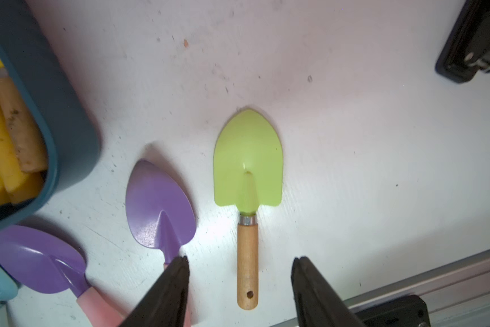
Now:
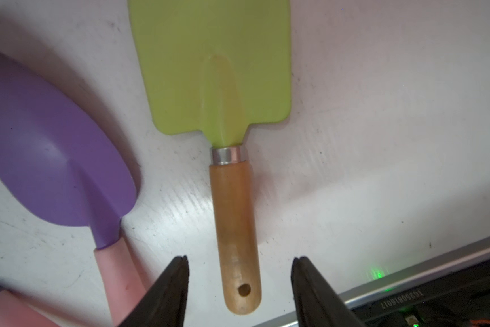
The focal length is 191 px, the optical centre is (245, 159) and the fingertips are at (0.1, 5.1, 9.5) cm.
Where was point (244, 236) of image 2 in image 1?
[253, 263]
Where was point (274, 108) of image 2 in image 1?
[272, 199]
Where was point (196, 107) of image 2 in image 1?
[236, 195]
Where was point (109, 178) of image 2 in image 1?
[181, 223]
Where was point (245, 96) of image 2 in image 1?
[260, 192]
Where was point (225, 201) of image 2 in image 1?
[244, 243]
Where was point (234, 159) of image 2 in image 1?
[251, 223]
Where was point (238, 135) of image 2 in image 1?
[254, 209]
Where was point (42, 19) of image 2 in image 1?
[171, 147]
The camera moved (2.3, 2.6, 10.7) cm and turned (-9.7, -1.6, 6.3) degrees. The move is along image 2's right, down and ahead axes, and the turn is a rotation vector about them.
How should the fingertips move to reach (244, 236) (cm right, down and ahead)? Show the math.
In image 1: (253, 263)
Lens distortion: small
Corrected for the turn = (253, 263) rotated by (9.7, 1.6, -6.3) degrees = (266, 223)
Parallax in x = 266 - 244 = 22 px
Pixels from centre = 266 - 245 = 21 px
Depth = (focal length × move right - pixels from centre × move ahead) / parallax = (191 × 2.3 - 21 × 10.7) / 22 = (439.3 - 224.7) / 22 = 214.6 / 22 = 9.8 cm
Right of the camera ≈ -0.1 cm
Down from the camera ≈ 3.6 cm
From the fingertips = (right, down, depth) - fingertips = (-0.1, 3.6, 9.8) - (0.1, 5.1, 9.5) = (-0.2, -1.5, 0.3) cm
Between the fingers? maybe
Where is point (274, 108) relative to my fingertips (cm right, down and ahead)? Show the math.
In image 1: (272, 199)
Lens distortion: small, but non-square pixels can throw off triangulation
Estimated depth ≈ 10.0 cm
Right of the camera ≈ 1.5 cm
Down from the camera ≈ -2.5 cm
From the fingertips = (right, down, depth) - fingertips = (1.5, -2.5, 10.0) - (0.1, 5.1, 9.5) = (1.4, -7.6, 0.5) cm
Between the fingers? no
